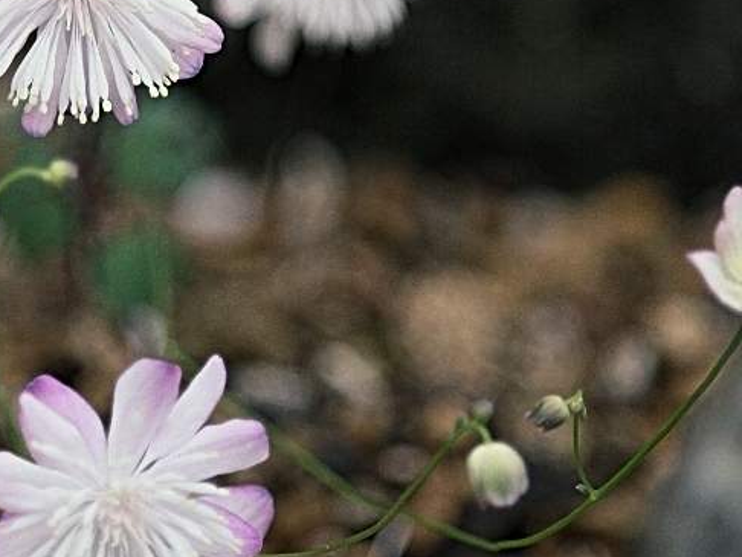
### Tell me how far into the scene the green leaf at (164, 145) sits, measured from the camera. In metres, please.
Roughly 0.18 m.

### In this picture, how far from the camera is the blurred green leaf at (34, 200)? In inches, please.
It's 7 in away.

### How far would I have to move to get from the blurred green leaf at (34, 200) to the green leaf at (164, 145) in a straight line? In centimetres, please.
About 1 cm, straight-line.

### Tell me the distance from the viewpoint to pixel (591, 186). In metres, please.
Estimated at 0.21 m.

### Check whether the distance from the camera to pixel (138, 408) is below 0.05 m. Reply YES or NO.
NO.

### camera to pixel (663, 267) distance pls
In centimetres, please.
It's roughly 20 cm from the lens.

